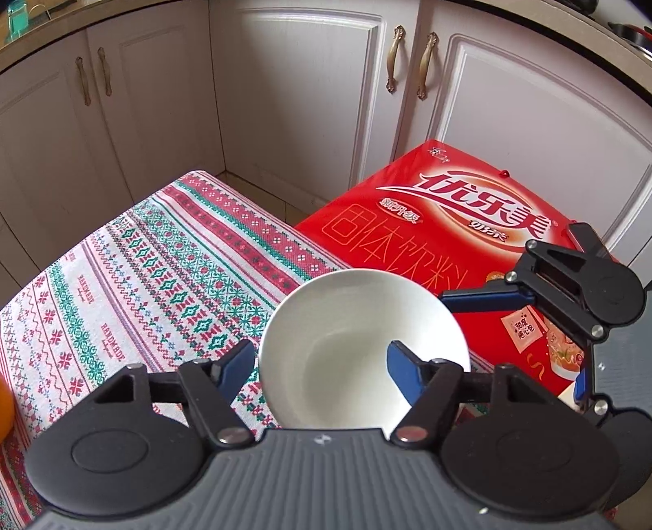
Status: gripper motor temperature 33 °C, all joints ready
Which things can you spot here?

White bowl, red packet, patterned tablecloth, gripper, cabinets, part of an orange object

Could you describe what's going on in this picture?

A black and grey gripper with blue-tipped fingers is positioned at a white bowl on a table with a colourful patterned cloth. A large shiny red packet lies behind the bowl, and another dark mechanical part reaches in from the right. Pale kitchen cabinets with metal handles line the background.

What's the distance from my viewpoint to the spot at 554,336? [m] Digits only.

0.234

Is the camera more than 0.09 m away from the patterned tablecloth at 135,285?

yes

Next, the distance between the spot at 342,56 and the patterned tablecloth at 135,285. [m] Digits only.

0.589

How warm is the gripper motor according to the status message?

The gripper motor is at 33 °C.

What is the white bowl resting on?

The white bowl is on the patterned tablecloth.

